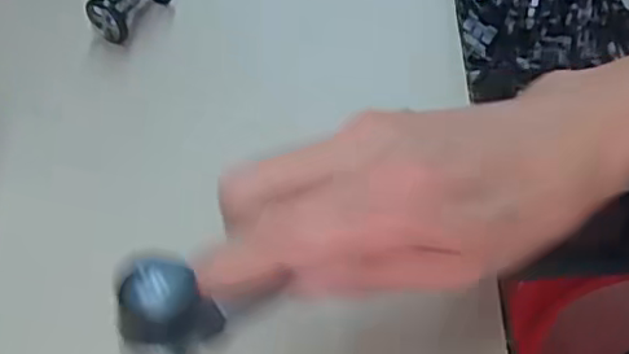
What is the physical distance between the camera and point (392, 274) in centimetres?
23.4

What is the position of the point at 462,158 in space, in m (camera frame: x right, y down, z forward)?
(0.046, -0.005, 0.231)

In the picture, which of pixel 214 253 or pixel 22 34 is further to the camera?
pixel 22 34

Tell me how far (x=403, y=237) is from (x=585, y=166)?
6.8cm

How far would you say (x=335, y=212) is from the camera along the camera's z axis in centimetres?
22.5

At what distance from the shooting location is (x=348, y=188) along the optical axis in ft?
0.742

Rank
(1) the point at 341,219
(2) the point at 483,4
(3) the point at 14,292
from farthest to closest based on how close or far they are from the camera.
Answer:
(2) the point at 483,4 > (3) the point at 14,292 > (1) the point at 341,219

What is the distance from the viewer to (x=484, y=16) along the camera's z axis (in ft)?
2.029

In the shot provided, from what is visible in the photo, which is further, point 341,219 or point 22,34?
point 22,34

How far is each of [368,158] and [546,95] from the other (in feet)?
0.255

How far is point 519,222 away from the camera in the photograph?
233 mm

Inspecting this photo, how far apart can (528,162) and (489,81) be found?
1.255 feet

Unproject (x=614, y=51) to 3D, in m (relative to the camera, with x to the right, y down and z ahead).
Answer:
(0.240, -0.099, 0.596)

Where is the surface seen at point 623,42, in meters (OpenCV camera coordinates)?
(0.250, -0.107, 0.603)

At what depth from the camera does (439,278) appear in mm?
235

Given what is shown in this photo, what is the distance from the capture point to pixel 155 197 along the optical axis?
41.9cm

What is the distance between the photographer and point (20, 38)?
530 millimetres

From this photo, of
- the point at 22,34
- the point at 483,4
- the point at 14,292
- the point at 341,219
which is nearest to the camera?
the point at 341,219

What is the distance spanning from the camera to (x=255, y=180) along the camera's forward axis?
24.1 cm

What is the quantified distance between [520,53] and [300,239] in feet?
1.395

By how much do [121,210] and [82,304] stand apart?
0.067 metres

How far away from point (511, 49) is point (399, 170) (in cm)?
43.0
